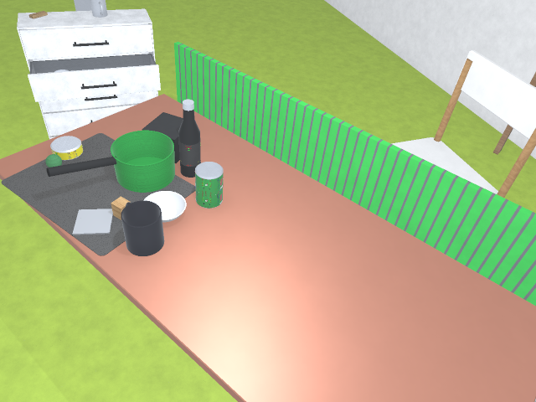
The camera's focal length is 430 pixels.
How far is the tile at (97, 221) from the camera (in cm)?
104.6
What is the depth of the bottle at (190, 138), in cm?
116.7
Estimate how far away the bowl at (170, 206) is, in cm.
120.9
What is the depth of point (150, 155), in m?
1.315
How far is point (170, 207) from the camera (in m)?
1.162
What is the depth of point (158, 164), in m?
1.158
